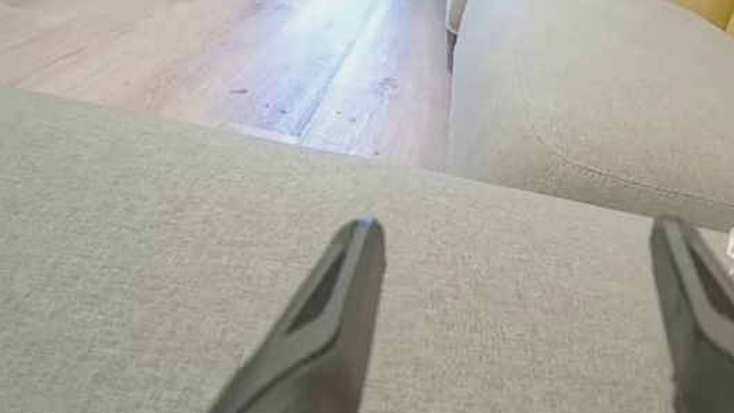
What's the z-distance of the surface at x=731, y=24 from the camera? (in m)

Around 1.458 meters

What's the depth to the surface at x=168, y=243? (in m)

Around 0.299 meters

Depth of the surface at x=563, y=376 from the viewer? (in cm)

Around 25.4 centimeters

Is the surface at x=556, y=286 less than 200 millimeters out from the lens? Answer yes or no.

No

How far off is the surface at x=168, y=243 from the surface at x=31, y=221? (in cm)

Around 5.3 centimeters

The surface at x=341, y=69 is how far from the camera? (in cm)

Around 163.0 centimeters

